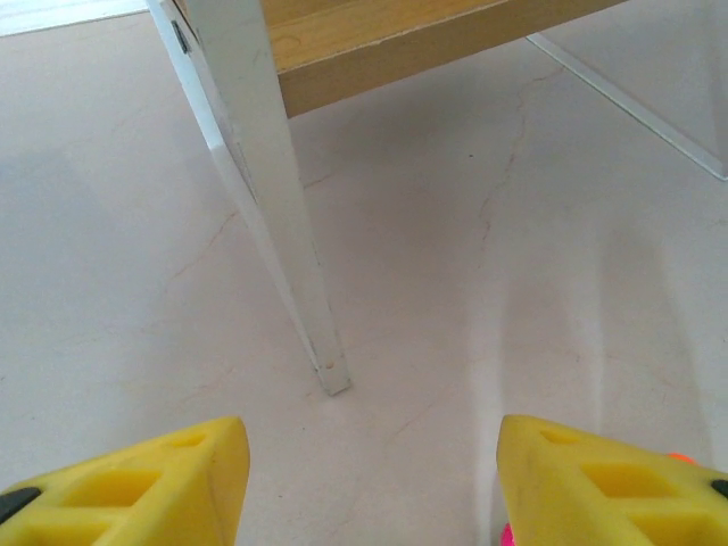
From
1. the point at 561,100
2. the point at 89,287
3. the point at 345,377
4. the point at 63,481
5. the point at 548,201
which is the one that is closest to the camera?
the point at 63,481

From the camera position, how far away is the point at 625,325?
230mm

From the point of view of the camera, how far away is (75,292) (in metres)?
0.254

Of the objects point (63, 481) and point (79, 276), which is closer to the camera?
point (63, 481)

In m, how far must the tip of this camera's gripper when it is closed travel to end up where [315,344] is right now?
0.077

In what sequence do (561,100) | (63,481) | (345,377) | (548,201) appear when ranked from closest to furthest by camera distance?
1. (63,481)
2. (345,377)
3. (548,201)
4. (561,100)

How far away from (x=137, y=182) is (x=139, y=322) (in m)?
0.112

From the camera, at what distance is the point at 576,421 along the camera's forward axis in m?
0.204

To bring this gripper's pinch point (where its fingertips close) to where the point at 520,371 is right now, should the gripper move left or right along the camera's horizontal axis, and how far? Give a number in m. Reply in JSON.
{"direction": "right", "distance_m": 0.075}

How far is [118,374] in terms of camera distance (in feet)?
0.738

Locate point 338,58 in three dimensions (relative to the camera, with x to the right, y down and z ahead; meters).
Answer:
(-0.005, -0.044, 0.092)

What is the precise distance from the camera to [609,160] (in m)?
0.298

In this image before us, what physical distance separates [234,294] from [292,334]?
0.043 meters

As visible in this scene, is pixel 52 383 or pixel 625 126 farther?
pixel 625 126

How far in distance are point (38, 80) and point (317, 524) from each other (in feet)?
1.367

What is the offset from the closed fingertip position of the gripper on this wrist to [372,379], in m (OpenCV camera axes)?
(0.002, 0.018, 0.126)

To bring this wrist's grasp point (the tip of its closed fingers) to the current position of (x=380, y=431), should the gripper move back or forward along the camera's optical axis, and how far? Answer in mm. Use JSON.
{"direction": "forward", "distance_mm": 112}

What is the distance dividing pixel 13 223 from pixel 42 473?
0.170 meters

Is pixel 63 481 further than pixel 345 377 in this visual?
No

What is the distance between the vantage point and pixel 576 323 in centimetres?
23.2

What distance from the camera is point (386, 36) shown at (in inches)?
3.72

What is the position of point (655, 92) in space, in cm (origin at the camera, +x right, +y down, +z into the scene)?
(22.2, -13.7, 33.8)

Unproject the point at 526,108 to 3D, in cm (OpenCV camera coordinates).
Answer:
(12.0, -12.2, 33.2)

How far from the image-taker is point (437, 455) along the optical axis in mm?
199

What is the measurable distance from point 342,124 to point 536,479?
29.6 centimetres

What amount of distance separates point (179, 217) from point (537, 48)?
32.0 centimetres

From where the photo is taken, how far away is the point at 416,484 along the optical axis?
0.192m
